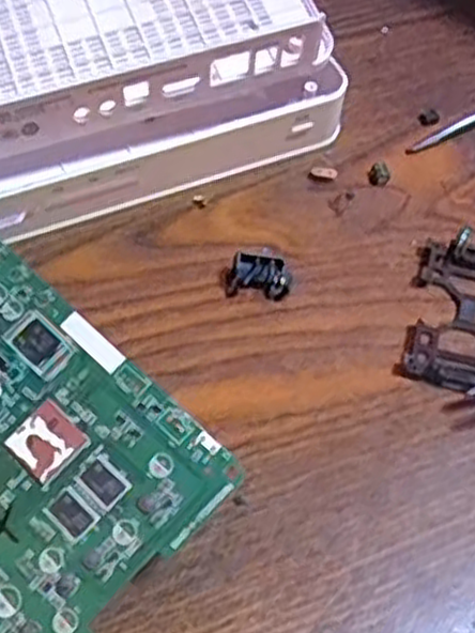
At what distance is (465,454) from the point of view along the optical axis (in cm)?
28.2

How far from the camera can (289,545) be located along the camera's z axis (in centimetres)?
26.1

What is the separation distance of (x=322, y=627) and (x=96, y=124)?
7.93 inches

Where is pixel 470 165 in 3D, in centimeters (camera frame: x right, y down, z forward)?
(9.8, -6.4, 35.6)

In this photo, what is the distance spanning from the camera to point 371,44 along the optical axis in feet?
1.30

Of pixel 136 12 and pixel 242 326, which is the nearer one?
pixel 242 326

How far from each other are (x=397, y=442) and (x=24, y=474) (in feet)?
0.41

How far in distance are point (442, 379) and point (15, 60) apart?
0.21 meters

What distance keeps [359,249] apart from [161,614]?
0.16 meters

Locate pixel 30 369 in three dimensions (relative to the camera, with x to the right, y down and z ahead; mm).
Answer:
(-66, 17, 260)

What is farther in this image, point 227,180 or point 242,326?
point 227,180

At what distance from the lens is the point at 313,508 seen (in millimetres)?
268

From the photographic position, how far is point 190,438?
0.24 meters

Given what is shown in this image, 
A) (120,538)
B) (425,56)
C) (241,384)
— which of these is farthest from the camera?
(425,56)

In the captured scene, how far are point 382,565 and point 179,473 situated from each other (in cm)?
7.2

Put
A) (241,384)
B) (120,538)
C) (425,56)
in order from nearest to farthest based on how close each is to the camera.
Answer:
(120,538) → (241,384) → (425,56)

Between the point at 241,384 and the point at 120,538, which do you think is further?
the point at 241,384

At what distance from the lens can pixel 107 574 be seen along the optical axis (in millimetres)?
232

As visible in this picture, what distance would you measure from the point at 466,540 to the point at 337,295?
101mm

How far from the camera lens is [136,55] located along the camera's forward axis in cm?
34.0

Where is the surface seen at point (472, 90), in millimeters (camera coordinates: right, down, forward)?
(105, -101, 380)

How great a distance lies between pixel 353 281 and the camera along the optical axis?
1.051 feet

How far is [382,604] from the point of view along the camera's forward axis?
0.25 metres
